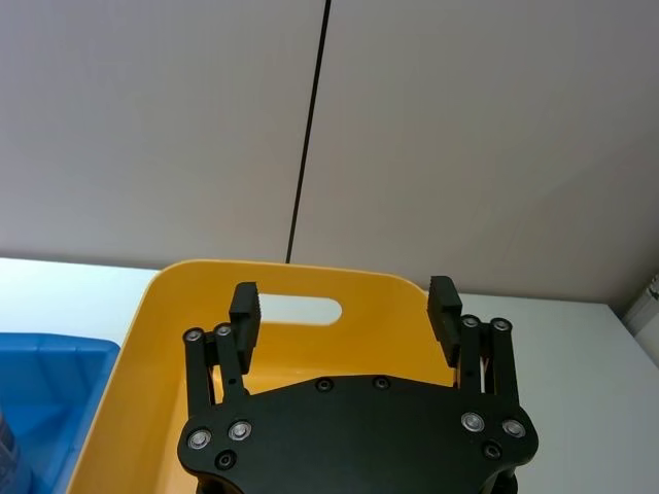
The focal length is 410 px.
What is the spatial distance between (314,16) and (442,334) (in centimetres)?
25.4

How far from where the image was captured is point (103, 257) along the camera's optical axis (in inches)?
16.83

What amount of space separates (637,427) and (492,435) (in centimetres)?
38.2

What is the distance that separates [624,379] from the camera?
41.6 cm

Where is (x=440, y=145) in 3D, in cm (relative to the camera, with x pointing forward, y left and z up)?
(37.2, -10.0, 9.2)

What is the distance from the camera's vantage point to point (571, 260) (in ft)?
1.56

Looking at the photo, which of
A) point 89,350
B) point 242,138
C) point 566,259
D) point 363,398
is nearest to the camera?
point 363,398

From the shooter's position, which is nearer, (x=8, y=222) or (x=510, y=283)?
(x=8, y=222)

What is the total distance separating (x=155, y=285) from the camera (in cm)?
25.6

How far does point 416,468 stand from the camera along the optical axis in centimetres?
9.5

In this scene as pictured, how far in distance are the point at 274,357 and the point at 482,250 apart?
0.868 feet

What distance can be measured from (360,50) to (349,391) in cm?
27.9

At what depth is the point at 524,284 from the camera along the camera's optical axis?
49.5cm

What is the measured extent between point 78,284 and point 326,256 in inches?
9.76

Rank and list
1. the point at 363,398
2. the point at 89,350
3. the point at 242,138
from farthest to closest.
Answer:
the point at 242,138, the point at 89,350, the point at 363,398

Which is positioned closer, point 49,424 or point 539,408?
point 49,424

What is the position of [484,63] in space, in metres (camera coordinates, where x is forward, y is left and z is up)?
(0.326, -0.125, 0.148)

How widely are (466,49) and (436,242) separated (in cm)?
19.8

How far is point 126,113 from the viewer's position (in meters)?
0.34

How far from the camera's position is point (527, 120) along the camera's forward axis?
36.2 centimetres

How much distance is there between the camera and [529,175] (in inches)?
15.75

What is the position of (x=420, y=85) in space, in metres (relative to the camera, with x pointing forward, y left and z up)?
(0.336, -0.074, 0.133)

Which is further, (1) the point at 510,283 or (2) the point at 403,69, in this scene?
(1) the point at 510,283
